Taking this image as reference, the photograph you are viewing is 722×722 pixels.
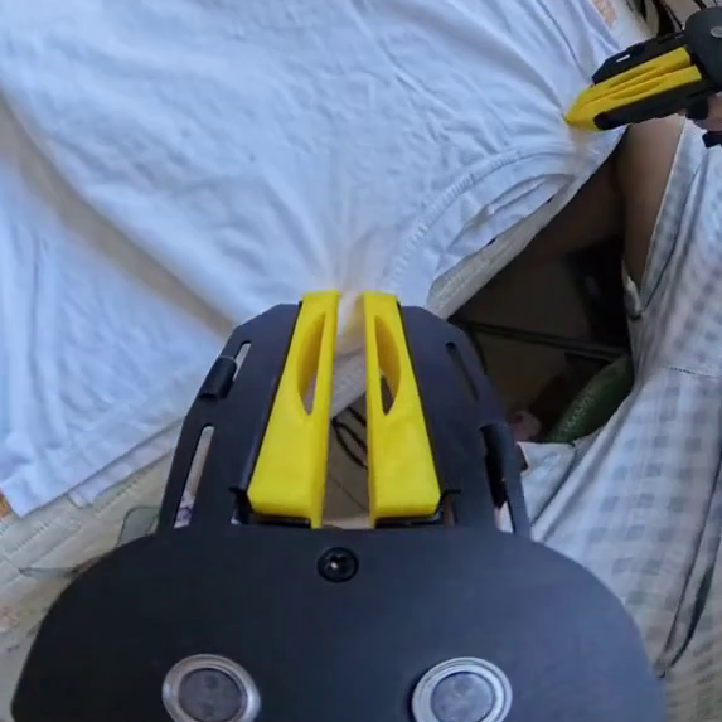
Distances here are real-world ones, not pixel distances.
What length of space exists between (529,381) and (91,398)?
1104mm

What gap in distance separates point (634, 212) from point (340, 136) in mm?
449

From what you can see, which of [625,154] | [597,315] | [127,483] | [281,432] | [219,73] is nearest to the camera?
[281,432]

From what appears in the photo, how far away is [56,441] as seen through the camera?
156mm

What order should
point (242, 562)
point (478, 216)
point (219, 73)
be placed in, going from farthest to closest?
1. point (478, 216)
2. point (219, 73)
3. point (242, 562)

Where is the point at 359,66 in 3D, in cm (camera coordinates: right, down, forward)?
(0.1, -19.0, 17.7)

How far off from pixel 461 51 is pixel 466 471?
0.288m

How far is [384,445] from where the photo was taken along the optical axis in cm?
7.7

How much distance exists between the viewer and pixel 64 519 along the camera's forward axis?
16.6 centimetres

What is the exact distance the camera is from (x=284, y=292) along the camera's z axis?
18.4 centimetres

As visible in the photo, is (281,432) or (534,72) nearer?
(281,432)

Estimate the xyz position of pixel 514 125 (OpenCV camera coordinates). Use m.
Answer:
(0.128, -0.182, 0.225)

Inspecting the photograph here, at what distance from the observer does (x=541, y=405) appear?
102.8cm

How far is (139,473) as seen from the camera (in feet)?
0.596

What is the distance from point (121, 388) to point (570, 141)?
15.90 inches

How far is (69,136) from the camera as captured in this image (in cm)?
11.8

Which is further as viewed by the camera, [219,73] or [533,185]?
[533,185]

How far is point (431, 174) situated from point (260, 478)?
214 mm

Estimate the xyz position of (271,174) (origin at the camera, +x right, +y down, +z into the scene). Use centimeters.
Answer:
(-4.9, -10.1, 17.1)

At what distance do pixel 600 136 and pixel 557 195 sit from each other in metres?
0.113

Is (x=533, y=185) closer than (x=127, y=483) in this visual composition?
No

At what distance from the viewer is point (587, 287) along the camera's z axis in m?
1.081

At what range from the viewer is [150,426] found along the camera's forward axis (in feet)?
0.578
